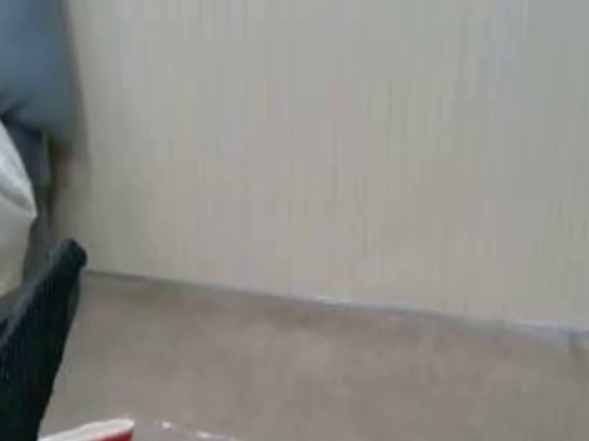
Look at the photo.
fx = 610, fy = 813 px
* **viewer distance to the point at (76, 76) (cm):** 131.2
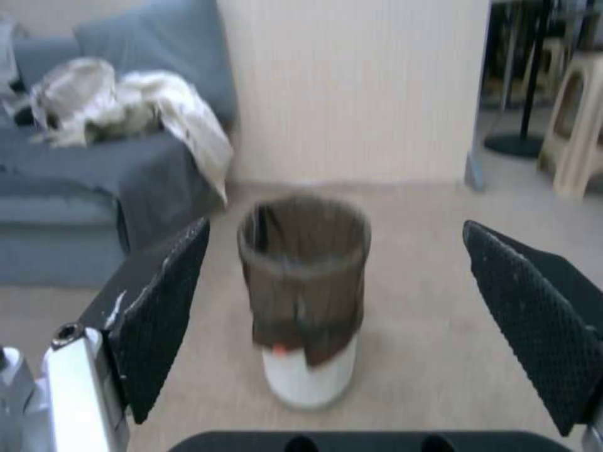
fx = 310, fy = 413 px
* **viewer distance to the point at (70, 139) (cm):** 103.1
